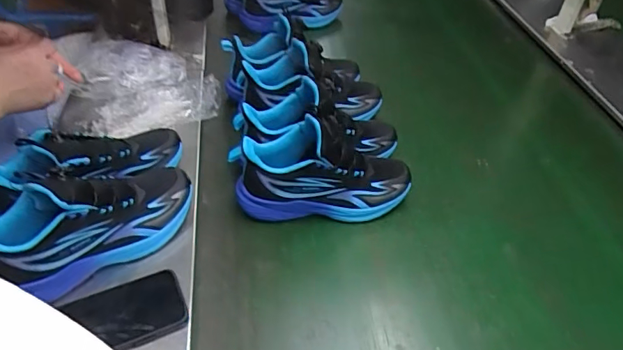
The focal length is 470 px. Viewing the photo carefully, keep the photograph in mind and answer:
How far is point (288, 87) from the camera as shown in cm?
75.5

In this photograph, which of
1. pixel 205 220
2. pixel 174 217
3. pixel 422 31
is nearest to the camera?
pixel 174 217

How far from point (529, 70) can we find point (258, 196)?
915 mm

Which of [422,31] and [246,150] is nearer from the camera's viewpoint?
[246,150]

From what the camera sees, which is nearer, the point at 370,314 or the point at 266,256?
the point at 370,314

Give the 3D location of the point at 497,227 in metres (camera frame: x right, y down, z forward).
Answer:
(0.279, 0.079, 0.704)

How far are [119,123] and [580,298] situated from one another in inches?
28.68

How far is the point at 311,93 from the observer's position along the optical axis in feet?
2.284

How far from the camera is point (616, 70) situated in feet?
3.670

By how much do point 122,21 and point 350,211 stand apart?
66.0cm

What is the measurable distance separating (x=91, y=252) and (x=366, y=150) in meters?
0.419

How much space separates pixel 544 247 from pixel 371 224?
254mm

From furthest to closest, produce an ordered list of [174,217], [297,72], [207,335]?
[297,72] > [174,217] > [207,335]

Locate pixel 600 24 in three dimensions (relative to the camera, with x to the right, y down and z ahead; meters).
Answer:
(0.721, -0.375, 1.171)

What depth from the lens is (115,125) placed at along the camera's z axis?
2.508ft

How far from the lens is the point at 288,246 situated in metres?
0.656

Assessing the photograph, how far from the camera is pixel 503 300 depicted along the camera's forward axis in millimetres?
613

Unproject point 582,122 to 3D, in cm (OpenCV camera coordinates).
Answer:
(57.2, -11.1, 99.1)

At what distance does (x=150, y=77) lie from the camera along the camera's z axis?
0.846 m

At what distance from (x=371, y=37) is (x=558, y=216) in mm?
621

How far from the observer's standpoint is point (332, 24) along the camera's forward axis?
1.142 m

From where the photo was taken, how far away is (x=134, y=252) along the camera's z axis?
57.9 centimetres

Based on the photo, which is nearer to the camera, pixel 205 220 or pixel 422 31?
pixel 205 220
